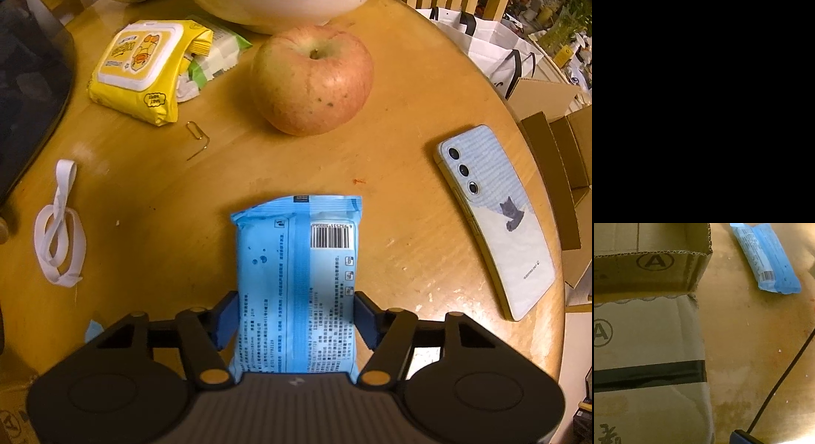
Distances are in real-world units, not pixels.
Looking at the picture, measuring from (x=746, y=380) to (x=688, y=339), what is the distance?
12.5 centimetres

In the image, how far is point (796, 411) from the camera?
0.29 metres

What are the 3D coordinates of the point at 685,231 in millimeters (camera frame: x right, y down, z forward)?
(-20, -146, 320)

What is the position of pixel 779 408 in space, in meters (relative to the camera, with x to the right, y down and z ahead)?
(0.100, 0.091, 0.287)

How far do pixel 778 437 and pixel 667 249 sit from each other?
0.28m

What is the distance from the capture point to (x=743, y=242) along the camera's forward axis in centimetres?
32.8

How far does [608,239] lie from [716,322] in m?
0.18

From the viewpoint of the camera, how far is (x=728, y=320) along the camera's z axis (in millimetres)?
302

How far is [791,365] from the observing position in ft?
1.01

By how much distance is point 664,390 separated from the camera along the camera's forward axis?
0.578ft

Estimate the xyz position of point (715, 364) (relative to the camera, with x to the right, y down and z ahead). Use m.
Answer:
(0.013, 0.036, 0.282)

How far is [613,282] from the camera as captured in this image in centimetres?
25.4

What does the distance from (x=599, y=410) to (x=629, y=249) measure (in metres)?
0.22

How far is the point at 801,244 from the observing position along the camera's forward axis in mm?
382

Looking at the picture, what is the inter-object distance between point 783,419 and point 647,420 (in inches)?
7.61

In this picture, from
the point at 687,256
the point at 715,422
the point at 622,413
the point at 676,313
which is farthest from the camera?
the point at 715,422

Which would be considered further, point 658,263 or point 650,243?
point 650,243

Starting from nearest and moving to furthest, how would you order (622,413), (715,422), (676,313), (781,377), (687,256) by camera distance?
(622,413), (676,313), (687,256), (715,422), (781,377)

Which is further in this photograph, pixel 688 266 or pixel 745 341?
pixel 745 341

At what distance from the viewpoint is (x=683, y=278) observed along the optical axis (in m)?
0.27

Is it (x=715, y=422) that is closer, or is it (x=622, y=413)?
(x=622, y=413)

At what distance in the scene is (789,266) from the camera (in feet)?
1.08

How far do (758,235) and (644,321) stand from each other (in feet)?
0.78
